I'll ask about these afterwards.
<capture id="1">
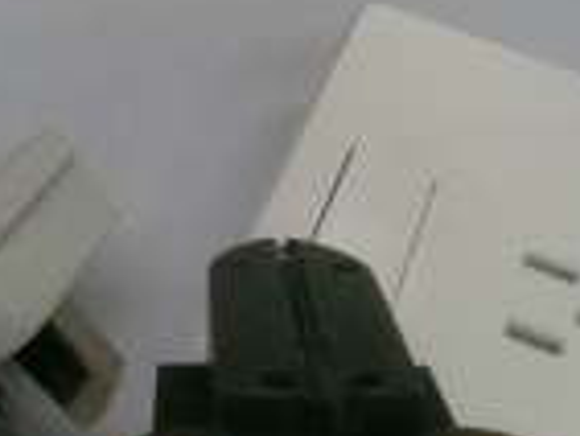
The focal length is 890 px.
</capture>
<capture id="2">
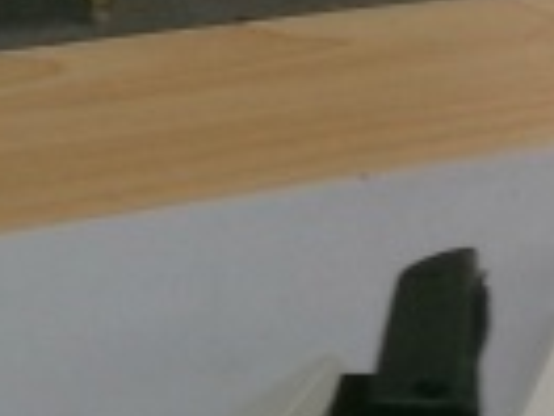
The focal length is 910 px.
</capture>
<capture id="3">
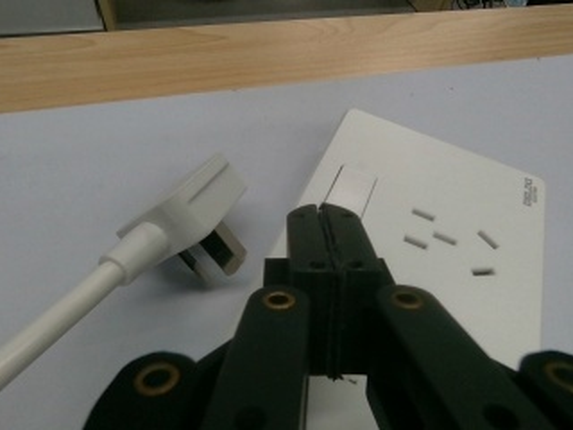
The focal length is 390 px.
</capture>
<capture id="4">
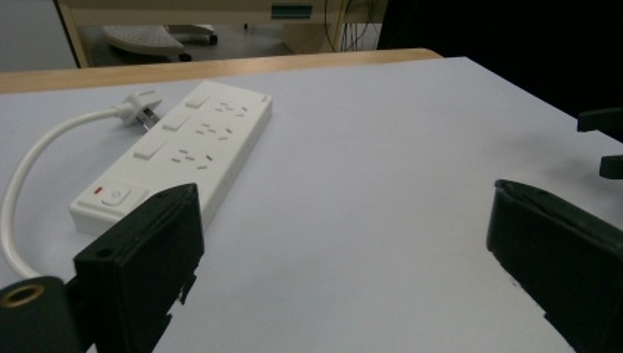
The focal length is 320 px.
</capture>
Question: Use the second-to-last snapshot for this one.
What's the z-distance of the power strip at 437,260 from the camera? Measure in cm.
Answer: The depth is 12.7 cm.

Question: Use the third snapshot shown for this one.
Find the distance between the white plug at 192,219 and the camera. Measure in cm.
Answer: I'd estimate 11.2 cm.

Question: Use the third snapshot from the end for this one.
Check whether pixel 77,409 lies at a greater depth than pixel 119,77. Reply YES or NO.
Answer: NO

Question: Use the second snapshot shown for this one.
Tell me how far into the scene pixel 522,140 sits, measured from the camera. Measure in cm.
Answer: Its depth is about 25.8 cm.

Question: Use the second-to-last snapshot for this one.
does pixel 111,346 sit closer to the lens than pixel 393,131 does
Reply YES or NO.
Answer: YES

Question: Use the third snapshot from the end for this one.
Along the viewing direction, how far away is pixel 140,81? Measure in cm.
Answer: The camera is 28.7 cm from pixel 140,81.

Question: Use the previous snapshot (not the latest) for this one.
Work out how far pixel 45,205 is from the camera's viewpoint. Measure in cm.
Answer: I'd say 14.9 cm.

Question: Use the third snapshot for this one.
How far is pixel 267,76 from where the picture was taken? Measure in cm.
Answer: That's 24.6 cm.

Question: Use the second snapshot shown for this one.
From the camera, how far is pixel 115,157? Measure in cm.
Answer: Pixel 115,157 sits about 26.4 cm away.

